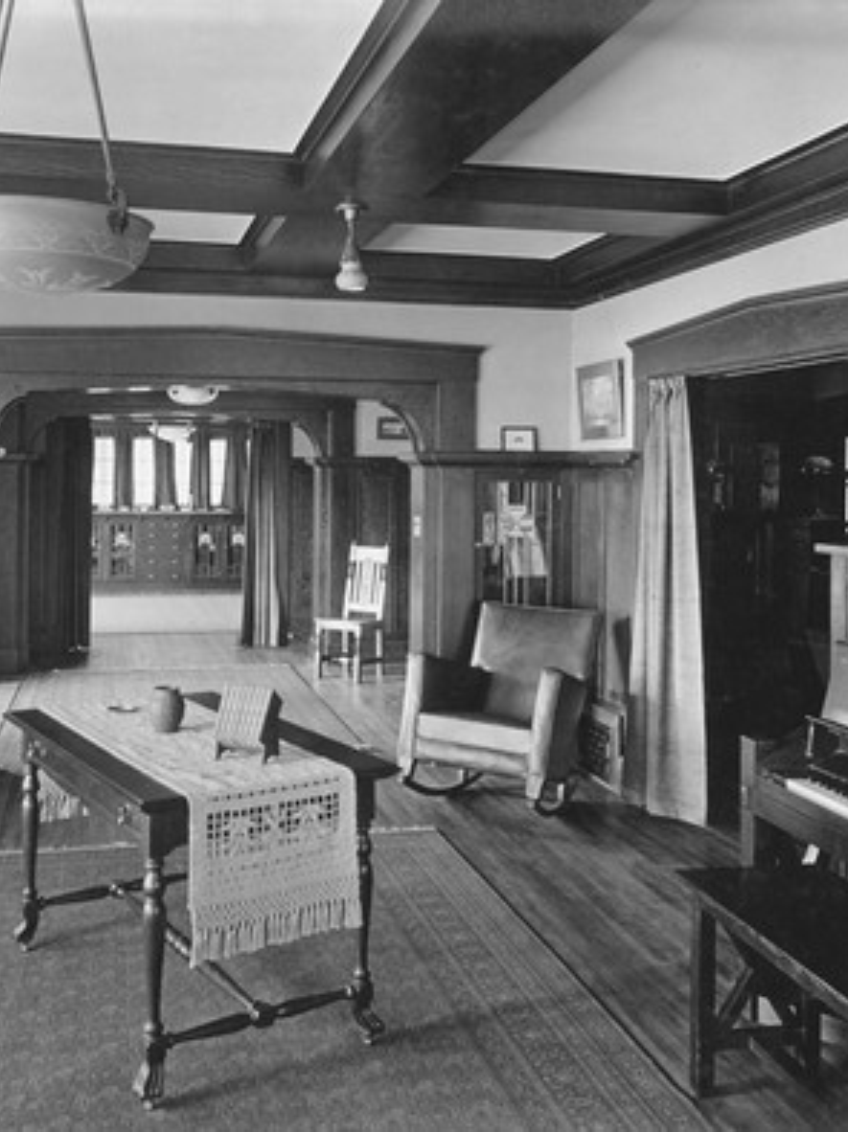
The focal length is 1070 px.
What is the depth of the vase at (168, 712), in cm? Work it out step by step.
Edge pixels: (168, 684), (168, 734)
Actual size ≈ 15.7 cm
Size in pixels = 734 − 684 = 50 px
Distance = focal length × actual size ÷ size in pixels = 1070 × 15.7 ÷ 50 = 336.0 cm
